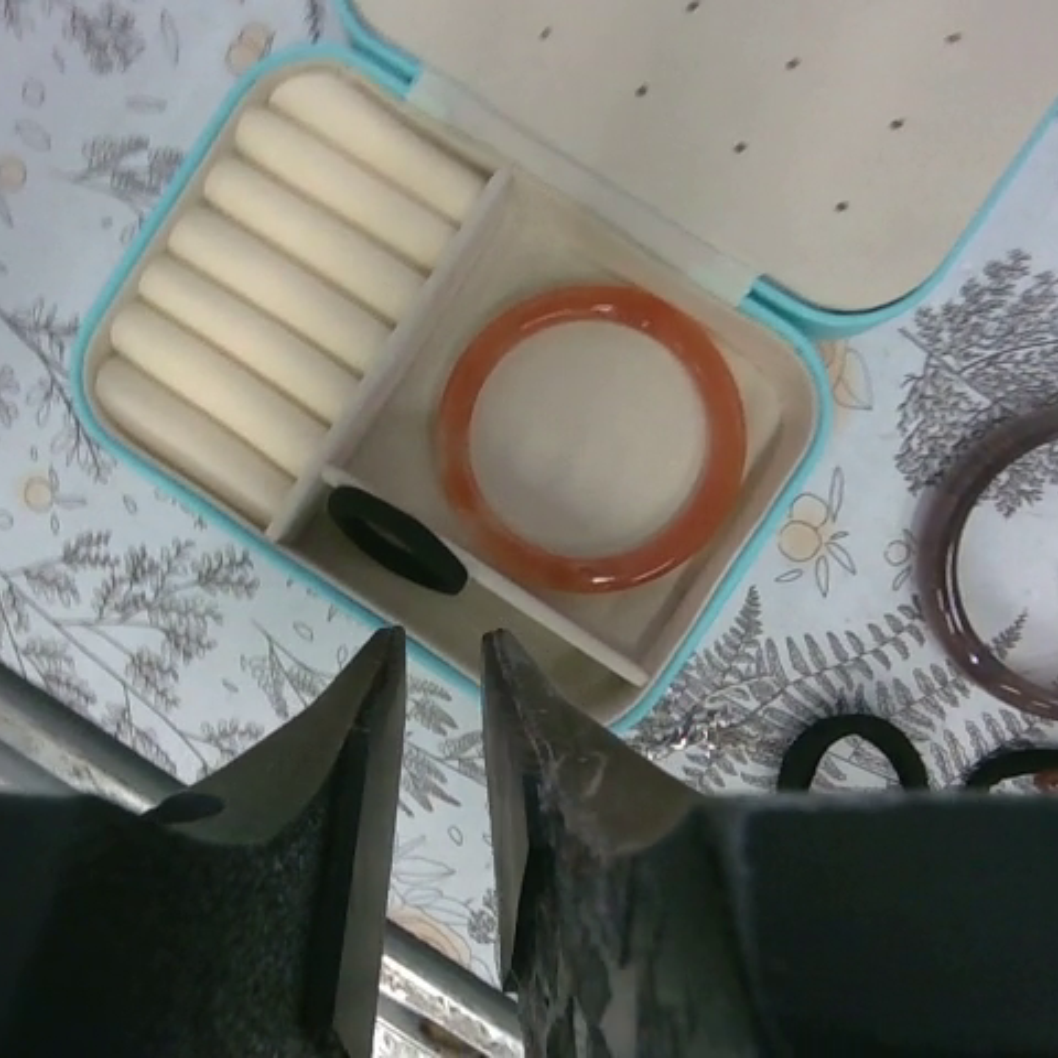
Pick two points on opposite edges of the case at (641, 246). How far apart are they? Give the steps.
Real span ≈ 12.9 cm
Edge pixels: (347, 49), (821, 367)
Span in the image = sqrt((821 - 347)^2 + (367 - 49)^2) = 571 px
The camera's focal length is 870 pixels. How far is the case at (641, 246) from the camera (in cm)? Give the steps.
Distance = focal length * real span / span in the image = 870 * 12.9 / 571 = 19.7 cm
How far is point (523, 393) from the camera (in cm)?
21.5
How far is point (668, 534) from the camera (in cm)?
21.1
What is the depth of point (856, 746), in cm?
22.4
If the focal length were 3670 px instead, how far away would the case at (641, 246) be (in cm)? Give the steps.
Distance = focal length * real span / span in the image = 3670 * 12.9 / 571 = 82.9 cm
